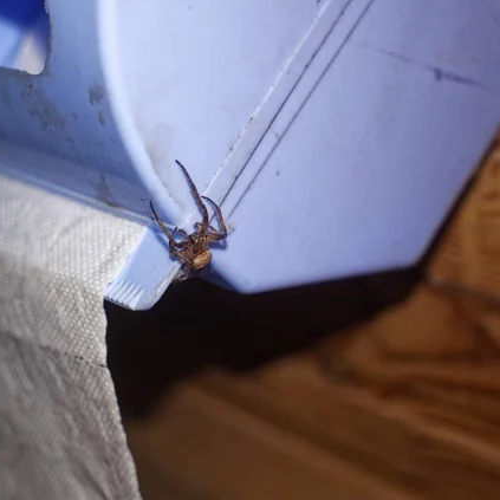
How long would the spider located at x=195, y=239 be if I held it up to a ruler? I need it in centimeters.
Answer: That's around 3.7 centimeters.
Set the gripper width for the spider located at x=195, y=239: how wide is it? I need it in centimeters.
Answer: Probably around 2.1 centimeters.
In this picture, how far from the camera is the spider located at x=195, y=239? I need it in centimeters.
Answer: 39.1 centimeters or so.
